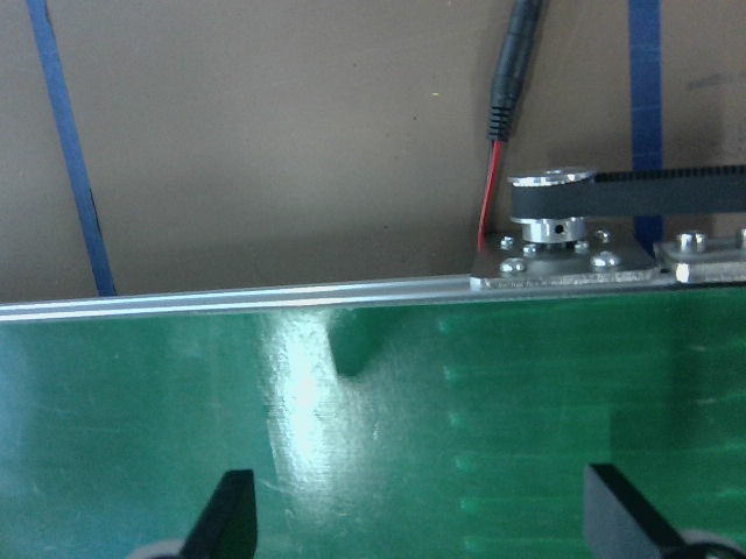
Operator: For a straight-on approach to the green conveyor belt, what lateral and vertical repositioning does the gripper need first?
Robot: 0.5 cm right and 1.3 cm up
